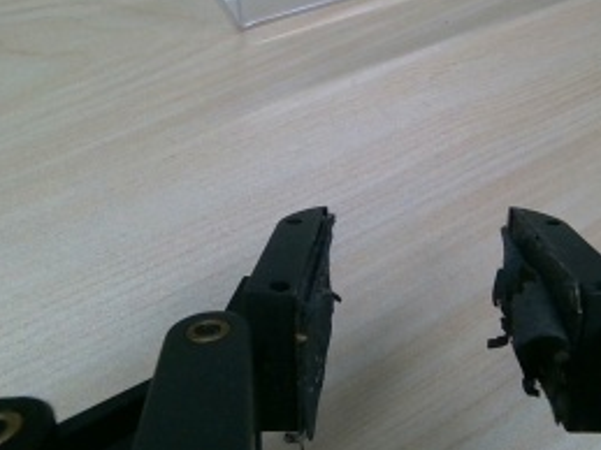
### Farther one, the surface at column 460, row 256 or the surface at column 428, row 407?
The surface at column 460, row 256.

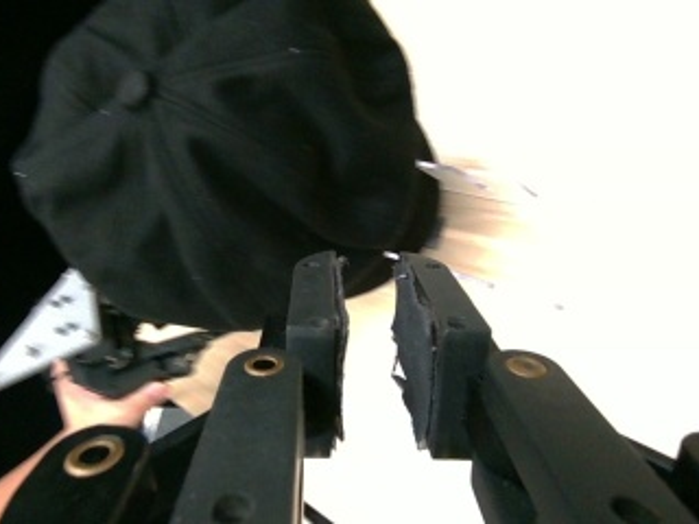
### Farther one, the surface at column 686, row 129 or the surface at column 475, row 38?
The surface at column 475, row 38.

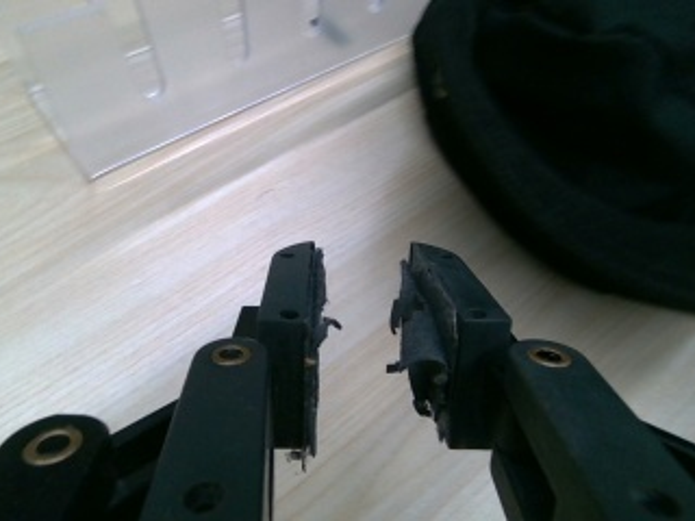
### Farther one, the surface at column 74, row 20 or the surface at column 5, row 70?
The surface at column 5, row 70.

